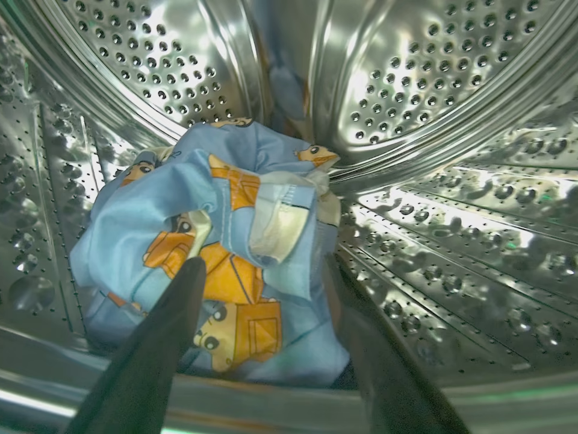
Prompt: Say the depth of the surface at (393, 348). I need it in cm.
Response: approximately 7.1 centimetres

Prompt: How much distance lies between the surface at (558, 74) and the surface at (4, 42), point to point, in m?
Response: approximately 0.481 metres

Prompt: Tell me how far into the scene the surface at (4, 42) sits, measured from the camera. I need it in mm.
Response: approximately 222 millimetres

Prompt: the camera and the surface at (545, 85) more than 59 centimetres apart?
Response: no

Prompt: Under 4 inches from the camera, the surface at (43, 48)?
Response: no

